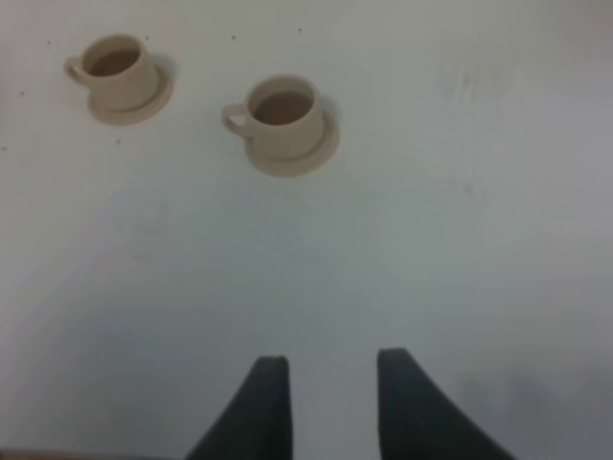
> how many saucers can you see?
there are two saucers.
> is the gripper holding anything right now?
no, the gripper's fingers are open and empty.
> Depth estimate for the point at (486, 48), please. In centimetres, please. Round it. Digits only.
42
> Tell me the distance between the camera and the point at (562, 29). In centimetres, please. Round it. Digits only.
42
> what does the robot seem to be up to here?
probably reaching for a cup or saucer
> Is the point at (170, 98) nearer the camera than the point at (137, 310), or is it the reverse?
point at (137, 310)
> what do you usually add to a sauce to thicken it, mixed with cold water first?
cornstarch
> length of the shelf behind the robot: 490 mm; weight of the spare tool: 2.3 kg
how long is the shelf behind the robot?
490 mm
> Depth to the cups at (115, 68), please. In centimetres, please. Round it. Digits only.
44
